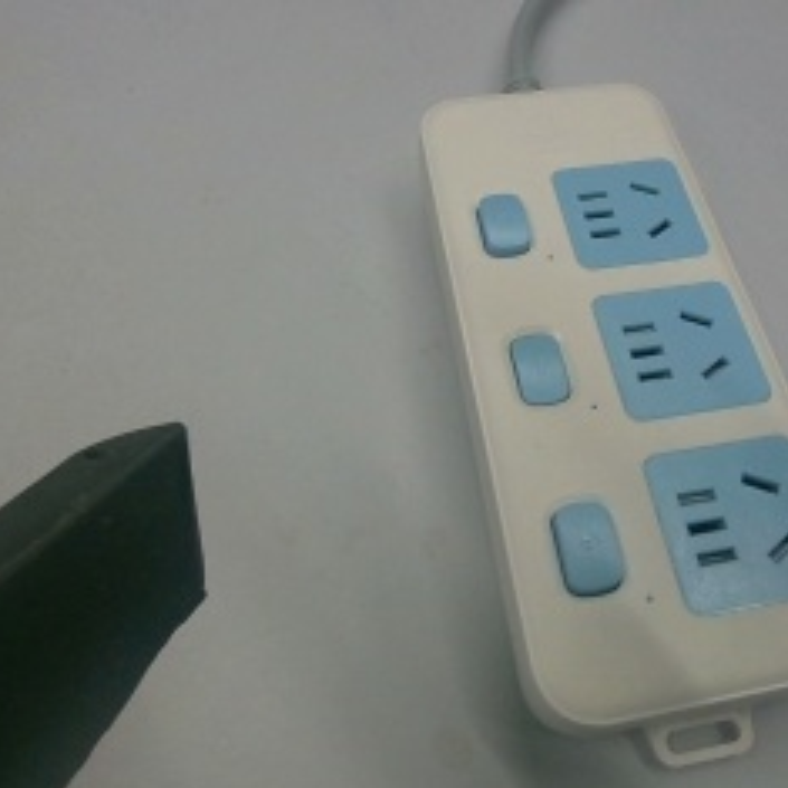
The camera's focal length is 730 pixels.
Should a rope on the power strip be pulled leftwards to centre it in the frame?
Yes.
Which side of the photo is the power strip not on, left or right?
Left.
